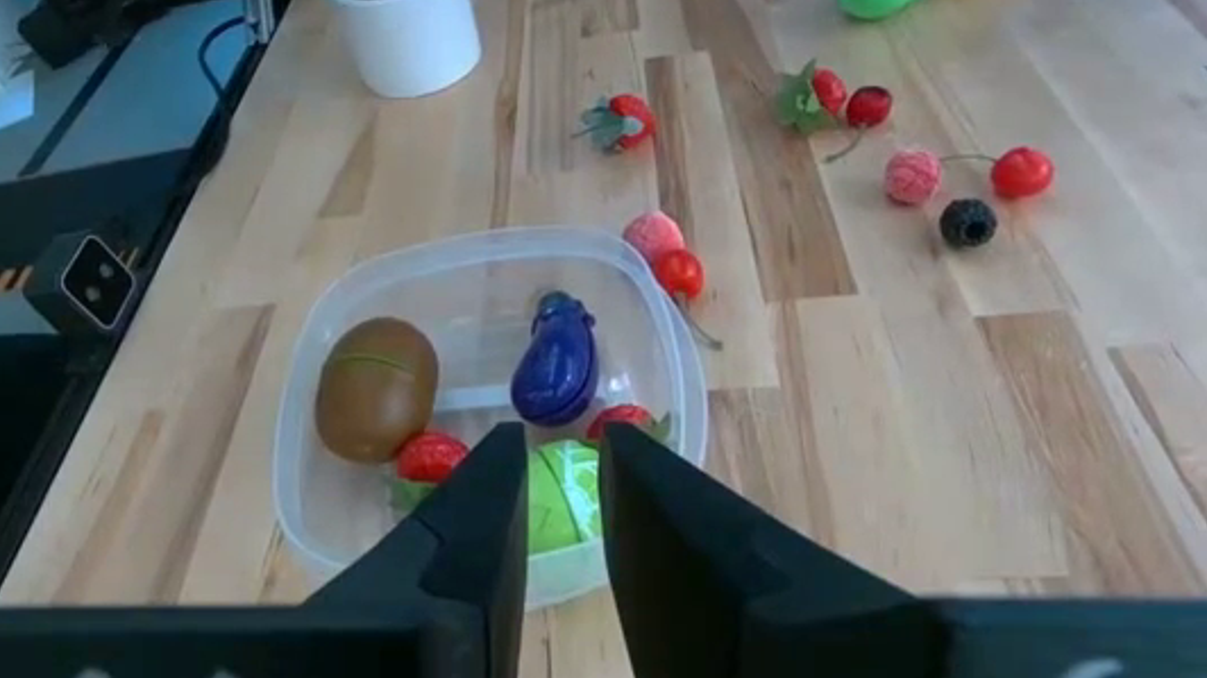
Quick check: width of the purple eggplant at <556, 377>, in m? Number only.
0.031
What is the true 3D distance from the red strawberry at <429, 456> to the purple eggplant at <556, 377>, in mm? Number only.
61
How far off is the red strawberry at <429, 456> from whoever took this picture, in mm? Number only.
303
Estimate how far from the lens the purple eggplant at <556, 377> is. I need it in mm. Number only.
303
